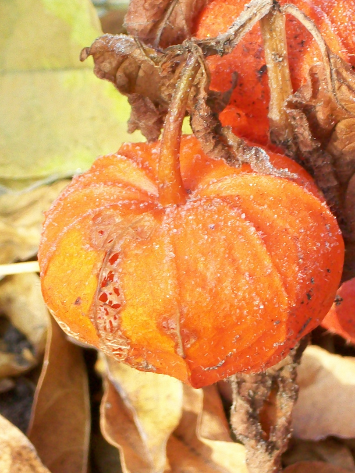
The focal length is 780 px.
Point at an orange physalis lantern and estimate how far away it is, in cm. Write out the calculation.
Pixel: (189, 259)
Opposite edges: (40, 244), (339, 273)
Apparent span = sqrt((339 - 40)^2 + (273 - 244)^2) = 300 px
Real span ≈ 5.0 cm
Depth = focal length * real span / apparent span = 780 * 5.0 / 300 = 13.0 cm
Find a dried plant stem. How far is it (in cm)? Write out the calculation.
Pixel: (173, 137)
Opposite edges: (165, 206), (191, 52)
Apparent span = sqrt((191 - 165)^2 + (206 - 52)^2) = 156 px
Real span ≈ 2.6 cm
Depth = focal length * real span / apparent span = 780 * 2.6 / 156 = 13.0 cm
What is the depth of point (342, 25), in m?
0.139
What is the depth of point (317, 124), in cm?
14.3
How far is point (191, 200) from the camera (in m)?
0.136
